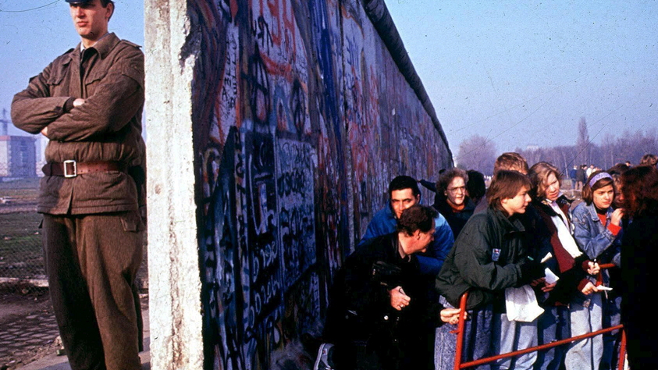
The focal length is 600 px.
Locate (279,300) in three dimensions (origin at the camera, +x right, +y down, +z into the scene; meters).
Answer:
(-0.32, 0.75, 3.94)

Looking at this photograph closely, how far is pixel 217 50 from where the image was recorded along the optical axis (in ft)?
10.2

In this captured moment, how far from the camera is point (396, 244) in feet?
13.1

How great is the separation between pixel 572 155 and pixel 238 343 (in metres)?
14.6

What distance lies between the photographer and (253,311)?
3.36 meters

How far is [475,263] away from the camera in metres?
3.86

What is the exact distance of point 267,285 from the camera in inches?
144

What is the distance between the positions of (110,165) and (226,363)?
3.82 feet

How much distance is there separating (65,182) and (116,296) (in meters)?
0.63

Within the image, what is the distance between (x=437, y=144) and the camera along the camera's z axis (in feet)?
89.6

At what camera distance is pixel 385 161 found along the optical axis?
415 inches

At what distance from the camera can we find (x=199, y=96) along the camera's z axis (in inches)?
111

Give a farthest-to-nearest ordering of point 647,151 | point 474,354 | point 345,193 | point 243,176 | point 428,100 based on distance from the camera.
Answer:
point 428,100, point 647,151, point 345,193, point 474,354, point 243,176

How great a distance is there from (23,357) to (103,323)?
11.8 ft

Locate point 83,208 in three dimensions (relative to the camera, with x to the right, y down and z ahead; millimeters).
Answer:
(-1217, 114, 3009)

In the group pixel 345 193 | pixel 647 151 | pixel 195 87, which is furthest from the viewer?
pixel 647 151

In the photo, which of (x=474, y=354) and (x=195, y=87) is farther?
(x=474, y=354)

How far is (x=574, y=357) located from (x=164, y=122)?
384 cm

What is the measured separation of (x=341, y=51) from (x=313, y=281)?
288 centimetres

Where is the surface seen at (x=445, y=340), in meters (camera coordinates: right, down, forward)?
(0.79, 1.06, 4.10)

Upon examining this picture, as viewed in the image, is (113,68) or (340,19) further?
(340,19)

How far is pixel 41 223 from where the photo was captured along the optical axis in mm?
3181

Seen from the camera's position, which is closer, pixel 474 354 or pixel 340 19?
pixel 474 354
